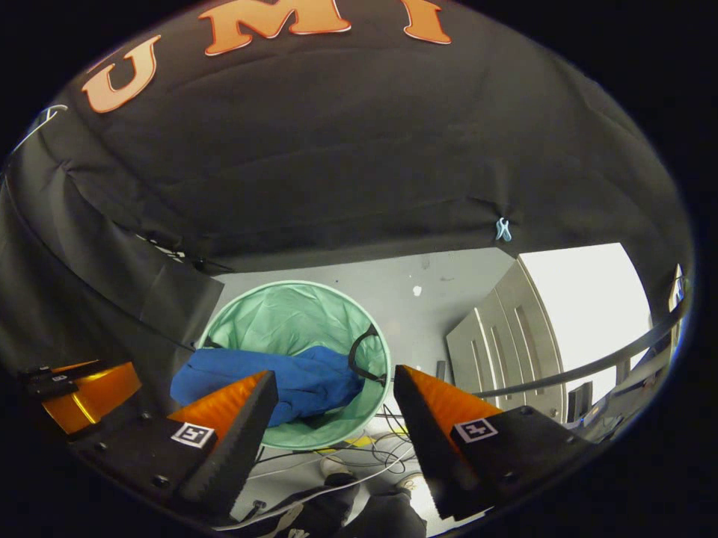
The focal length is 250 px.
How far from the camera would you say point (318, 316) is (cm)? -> 66.4
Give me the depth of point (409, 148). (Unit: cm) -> 68.0
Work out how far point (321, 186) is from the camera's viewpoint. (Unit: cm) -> 78.1
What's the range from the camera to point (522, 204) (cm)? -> 93.8
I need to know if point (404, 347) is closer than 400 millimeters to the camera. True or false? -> false
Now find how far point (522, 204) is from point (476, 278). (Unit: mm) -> 489
